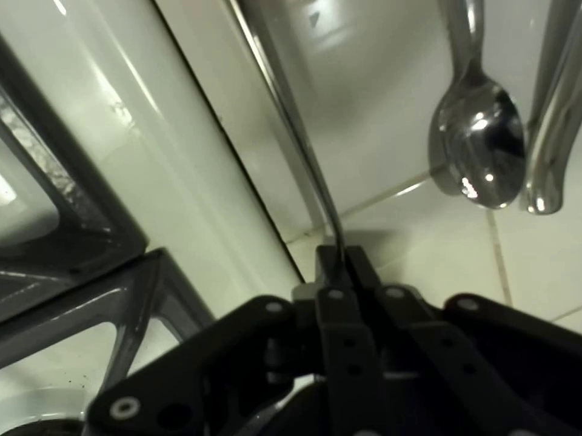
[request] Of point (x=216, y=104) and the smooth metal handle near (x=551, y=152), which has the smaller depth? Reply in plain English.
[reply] Measured from the camera, the closer of point (x=216, y=104) and the smooth metal handle near (x=551, y=152) is point (x=216, y=104).
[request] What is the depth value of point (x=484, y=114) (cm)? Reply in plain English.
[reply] The distance between the lens and point (x=484, y=114) is 15.4 cm.
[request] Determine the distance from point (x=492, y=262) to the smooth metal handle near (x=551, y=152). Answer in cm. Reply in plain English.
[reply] A straight line from point (x=492, y=262) to the smooth metal handle near (x=551, y=152) would be 5.4 cm long.
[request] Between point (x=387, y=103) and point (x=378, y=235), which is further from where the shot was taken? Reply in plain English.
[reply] Comparing point (x=387, y=103) and point (x=378, y=235), the more distant object is point (x=378, y=235).
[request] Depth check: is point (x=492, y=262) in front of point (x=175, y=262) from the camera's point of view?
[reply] no
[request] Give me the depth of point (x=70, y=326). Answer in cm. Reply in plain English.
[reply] The camera depth at point (x=70, y=326) is 17.7 cm.
